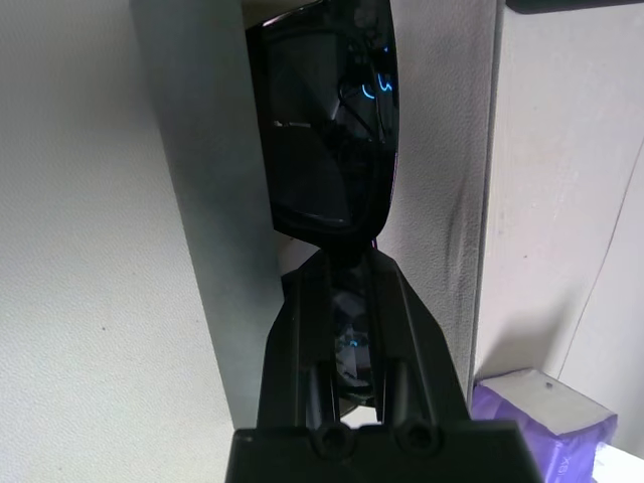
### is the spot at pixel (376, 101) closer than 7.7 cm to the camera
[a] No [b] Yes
[a] No

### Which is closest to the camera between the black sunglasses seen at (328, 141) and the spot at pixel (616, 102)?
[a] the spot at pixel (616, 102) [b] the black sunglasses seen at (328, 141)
[b] the black sunglasses seen at (328, 141)

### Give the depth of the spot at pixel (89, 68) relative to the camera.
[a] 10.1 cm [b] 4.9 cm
[a] 10.1 cm

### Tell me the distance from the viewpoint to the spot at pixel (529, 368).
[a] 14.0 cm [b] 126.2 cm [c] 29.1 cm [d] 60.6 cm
[c] 29.1 cm

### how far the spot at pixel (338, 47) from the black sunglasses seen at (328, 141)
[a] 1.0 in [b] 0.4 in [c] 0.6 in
[a] 1.0 in

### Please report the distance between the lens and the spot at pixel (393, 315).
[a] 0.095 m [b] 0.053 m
[a] 0.095 m

